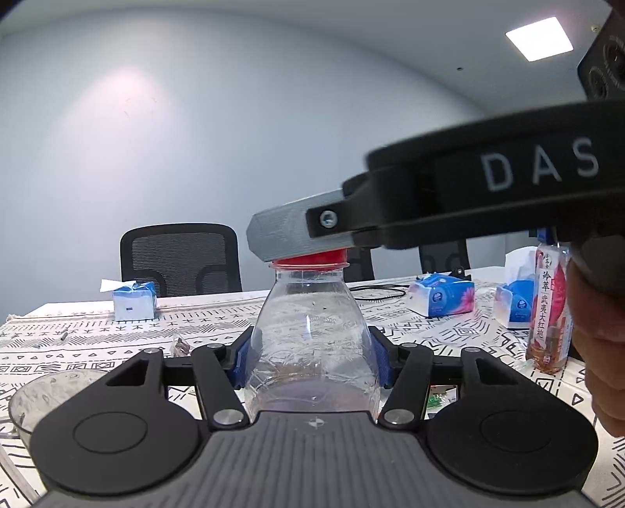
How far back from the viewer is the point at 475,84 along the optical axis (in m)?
2.299

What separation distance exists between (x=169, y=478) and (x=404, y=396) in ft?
0.200

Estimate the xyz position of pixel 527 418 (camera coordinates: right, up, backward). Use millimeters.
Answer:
(52, -37, -50)

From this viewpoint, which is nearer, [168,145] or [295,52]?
[168,145]

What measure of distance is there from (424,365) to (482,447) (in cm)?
4.4

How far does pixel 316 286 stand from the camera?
0.115m

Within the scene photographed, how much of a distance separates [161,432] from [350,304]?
8.6 cm

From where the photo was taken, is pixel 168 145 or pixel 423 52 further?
pixel 423 52

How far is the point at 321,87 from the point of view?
1.820 meters

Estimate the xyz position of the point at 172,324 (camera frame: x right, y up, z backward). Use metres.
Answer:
(-0.299, -0.114, -0.543)

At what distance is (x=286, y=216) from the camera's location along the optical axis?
0.310 ft

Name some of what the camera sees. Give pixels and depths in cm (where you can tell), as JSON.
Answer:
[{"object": "clear bottle", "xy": [310, 344]}, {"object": "clear cup", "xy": [47, 395]}, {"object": "desk", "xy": [78, 335], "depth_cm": 41.0}]

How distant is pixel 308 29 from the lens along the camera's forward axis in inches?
68.67

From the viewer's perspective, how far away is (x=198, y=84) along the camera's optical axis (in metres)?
1.457

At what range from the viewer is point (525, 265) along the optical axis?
17.69 inches

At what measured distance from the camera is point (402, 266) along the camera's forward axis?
7.053ft

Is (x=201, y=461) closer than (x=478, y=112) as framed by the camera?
Yes

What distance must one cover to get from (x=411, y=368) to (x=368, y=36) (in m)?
2.666
